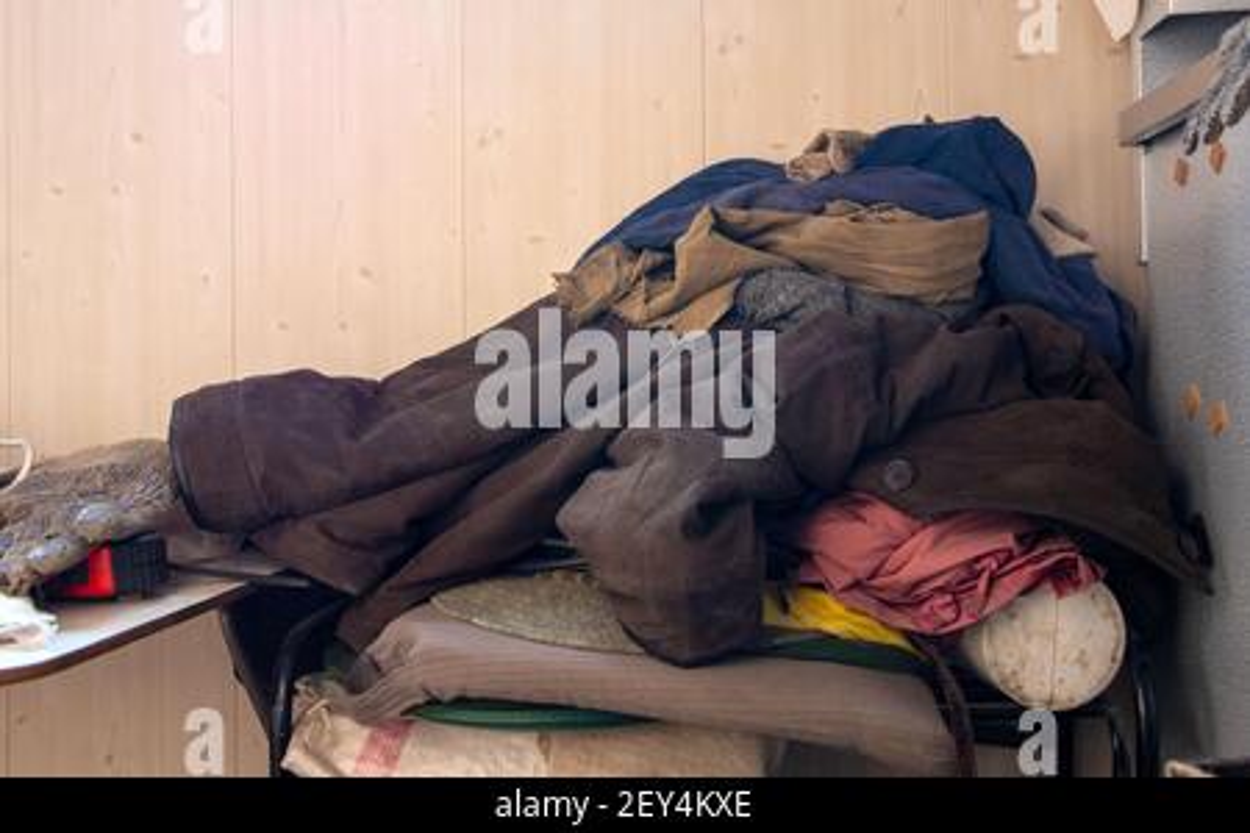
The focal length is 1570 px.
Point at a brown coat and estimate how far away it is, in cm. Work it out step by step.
Location: (662, 490)
Endpoints: (187, 498), (1145, 440)
Size in the image = sqrt((1145 - 187)^2 + (498 - 440)^2) = 960 px
Physical size ≈ 102.2 cm
Depth = focal length * physical size / size in the image = 1570 * 102.2 / 960 = 167.1 cm
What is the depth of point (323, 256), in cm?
218.3
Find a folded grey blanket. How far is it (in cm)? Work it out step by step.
Location: (654, 690)
Endpoints: (365, 662), (943, 723)
Size in the image = sqrt((943 - 365)^2 + (723 - 662)^2) = 581 px
Physical size ≈ 57.1 cm
Depth = focal length * physical size / size in the image = 1570 * 57.1 / 581 = 154.3 cm
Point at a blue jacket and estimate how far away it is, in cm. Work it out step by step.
Location: (926, 192)
Endpoints: (681, 181), (1131, 309)
Size in the image = sqrt((1131 - 681)^2 + (309 - 181)^2) = 468 px
Physical size ≈ 55.8 cm
Depth = focal length * physical size / size in the image = 1570 * 55.8 / 468 = 187.2 cm
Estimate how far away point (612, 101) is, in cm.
212.2
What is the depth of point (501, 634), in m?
1.62
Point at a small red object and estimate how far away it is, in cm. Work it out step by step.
Location: (115, 573)
Endpoints: (48, 592), (165, 556)
Size in the image = sqrt((165 - 48)^2 + (592 - 556)^2) = 122 px
Physical size ≈ 13.1 cm
Depth = focal length * physical size / size in the image = 1570 * 13.1 / 122 = 168.6 cm
